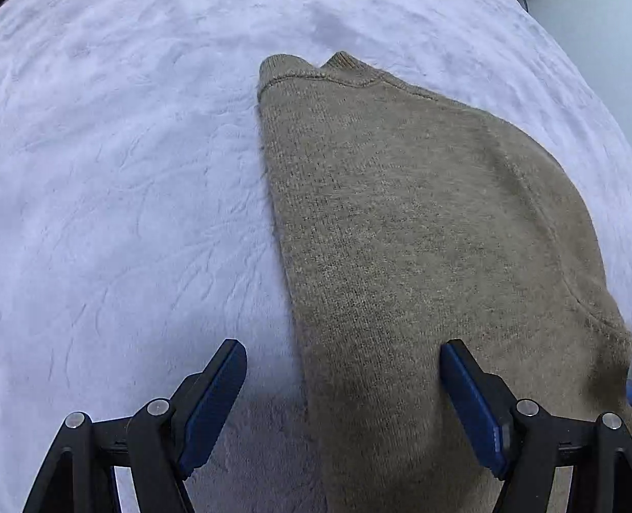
the lavender bedspread at (x=99, y=175) depth estimate - 6.3 inches.
the point at (x=459, y=7) distance to camera - 13.3 inches.
sensor-to-point at (x=400, y=297) distance - 5.6 inches.
